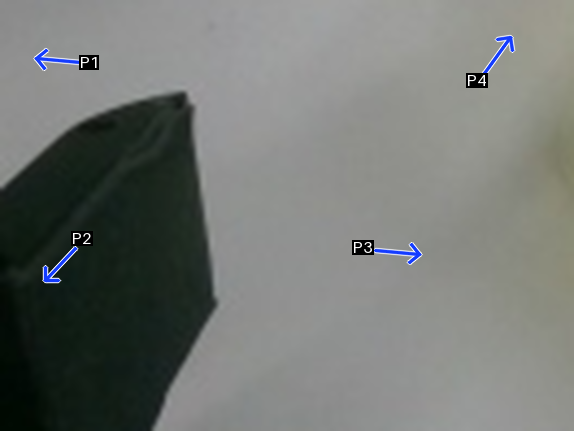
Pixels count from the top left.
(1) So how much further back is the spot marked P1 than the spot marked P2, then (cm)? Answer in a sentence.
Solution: Relative to the spot marked P2, the spot marked P1 is further back by 10.5cm.
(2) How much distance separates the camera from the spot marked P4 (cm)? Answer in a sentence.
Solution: From the viewpoint of this photo, the spot marked P4 is 20.0cm away.
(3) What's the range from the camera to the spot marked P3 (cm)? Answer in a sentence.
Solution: The spot marked P3 has a depth from the camera of 17.7cm.
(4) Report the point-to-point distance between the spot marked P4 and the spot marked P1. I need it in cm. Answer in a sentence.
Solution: The spot marked P1 lies at a distance from the spot marked P4 of about 9.5cm.
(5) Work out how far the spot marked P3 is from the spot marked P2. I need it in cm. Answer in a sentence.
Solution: The 3D distance between the spot marked P3 and the spot marked P2 comes to 11.1cm.
